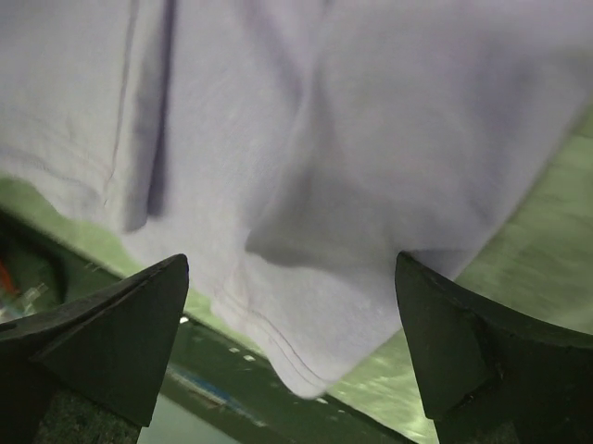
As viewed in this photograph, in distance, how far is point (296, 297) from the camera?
0.178m

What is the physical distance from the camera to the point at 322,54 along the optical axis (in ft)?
0.383

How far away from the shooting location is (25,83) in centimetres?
18.7

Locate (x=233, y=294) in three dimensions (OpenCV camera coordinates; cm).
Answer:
(-3.8, 4.0, 19.6)

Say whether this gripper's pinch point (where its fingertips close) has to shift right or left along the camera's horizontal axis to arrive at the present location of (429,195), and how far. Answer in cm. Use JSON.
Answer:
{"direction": "right", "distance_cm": 4.8}

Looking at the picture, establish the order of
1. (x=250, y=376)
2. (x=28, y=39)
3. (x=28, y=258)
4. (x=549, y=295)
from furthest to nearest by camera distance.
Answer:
(x=28, y=258) → (x=250, y=376) → (x=28, y=39) → (x=549, y=295)

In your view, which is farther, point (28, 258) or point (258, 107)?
point (28, 258)

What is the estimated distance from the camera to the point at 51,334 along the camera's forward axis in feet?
0.235

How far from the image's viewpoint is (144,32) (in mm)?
142

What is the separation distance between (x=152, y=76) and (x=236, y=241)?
8.1 cm

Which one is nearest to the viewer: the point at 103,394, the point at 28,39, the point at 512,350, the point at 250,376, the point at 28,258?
the point at 512,350

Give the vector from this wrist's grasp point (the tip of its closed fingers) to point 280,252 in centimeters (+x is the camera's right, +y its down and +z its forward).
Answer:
(-0.5, -0.4, 1.7)

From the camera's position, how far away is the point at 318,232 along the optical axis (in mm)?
152

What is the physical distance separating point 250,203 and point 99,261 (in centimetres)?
15.2

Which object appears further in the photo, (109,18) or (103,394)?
(109,18)

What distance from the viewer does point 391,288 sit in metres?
0.153

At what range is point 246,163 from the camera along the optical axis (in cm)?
15.3

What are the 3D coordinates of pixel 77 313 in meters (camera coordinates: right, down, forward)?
(-0.054, 0.022, 0.086)

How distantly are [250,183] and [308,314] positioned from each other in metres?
0.071

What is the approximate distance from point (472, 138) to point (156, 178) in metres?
0.143

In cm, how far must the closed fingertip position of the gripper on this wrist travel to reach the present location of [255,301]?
5.2

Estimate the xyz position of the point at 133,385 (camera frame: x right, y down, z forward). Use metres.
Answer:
(-0.049, 0.047, 0.103)

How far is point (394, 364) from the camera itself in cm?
18.4

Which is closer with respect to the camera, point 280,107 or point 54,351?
point 54,351

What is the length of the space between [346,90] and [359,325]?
10.6 cm

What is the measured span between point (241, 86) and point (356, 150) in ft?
0.161

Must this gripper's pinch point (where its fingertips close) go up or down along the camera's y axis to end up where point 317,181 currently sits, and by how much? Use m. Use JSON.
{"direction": "up", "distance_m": 0.033}
